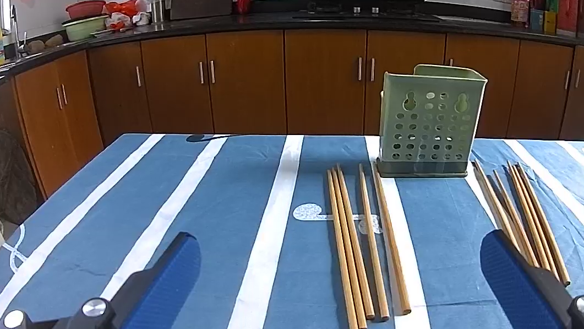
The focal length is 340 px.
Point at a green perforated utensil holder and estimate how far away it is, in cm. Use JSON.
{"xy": [430, 109], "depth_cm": 42.3}
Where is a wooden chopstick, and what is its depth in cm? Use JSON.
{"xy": [363, 186], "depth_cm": 43.4}
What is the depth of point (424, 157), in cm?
45.6
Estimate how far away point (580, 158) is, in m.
0.52
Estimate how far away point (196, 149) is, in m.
0.53
